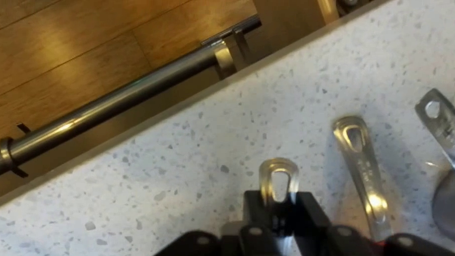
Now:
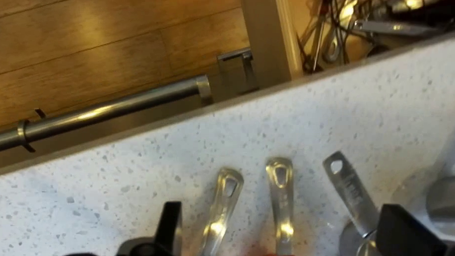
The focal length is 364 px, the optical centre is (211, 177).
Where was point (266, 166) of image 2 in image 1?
[334, 130]
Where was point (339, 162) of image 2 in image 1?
[435, 103]
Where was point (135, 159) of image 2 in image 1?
[166, 153]
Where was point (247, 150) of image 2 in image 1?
[306, 114]
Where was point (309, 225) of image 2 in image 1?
[394, 195]
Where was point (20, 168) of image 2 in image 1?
[14, 197]
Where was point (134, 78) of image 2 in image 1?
[115, 86]
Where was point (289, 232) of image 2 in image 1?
[383, 208]
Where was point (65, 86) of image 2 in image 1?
[43, 109]
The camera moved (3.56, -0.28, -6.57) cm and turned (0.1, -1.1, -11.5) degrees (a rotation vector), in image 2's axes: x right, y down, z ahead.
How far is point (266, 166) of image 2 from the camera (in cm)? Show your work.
In image 1: (334, 130)
Lens distortion: small
Without the rotation = (334, 130) rotated by (-0.1, 1.1, 11.5) degrees = (349, 157)
Parallax in x = 349 − 266 = 83 px
Pixels from centre = 349 − 211 = 138 px
Depth = (focal length × move right − pixels from centre × move ahead) / parallax = (364 × 3.56 − 138 × (-6.57)) / 83 = (1295.84 − (-906.66)) / 83 = 2202.5 / 83 = 26.5 cm
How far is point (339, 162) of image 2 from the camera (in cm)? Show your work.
In image 1: (435, 103)
Lens distortion: small
Without the rotation = (435, 103) rotated by (-0.1, 1.1, 11.5) degrees = (455, 150)
Parallax in x = 455 − 339 = 116 px
Pixels from centre = 455 − 211 = 244 px
Depth = (focal length × move right − pixels from centre × move ahead) / parallax = (364 × 3.56 − 244 × (-6.57)) / 116 = (1295.84 − (-1603.08)) / 116 = 2898.92 / 116 = 25.0 cm
